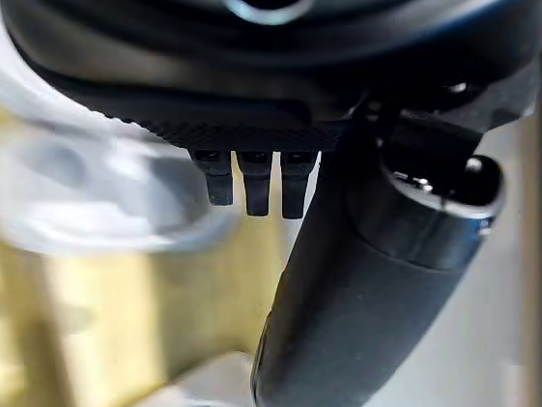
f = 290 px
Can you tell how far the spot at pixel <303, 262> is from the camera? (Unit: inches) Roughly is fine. around 3 in
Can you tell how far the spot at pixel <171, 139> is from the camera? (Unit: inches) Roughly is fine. around 3 in
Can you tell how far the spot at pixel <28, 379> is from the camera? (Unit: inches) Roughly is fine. around 7 in
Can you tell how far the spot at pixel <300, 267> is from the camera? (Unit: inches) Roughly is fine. around 3 in
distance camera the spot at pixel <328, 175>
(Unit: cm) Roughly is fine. around 6 cm
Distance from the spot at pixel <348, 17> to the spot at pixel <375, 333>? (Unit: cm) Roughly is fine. around 6 cm
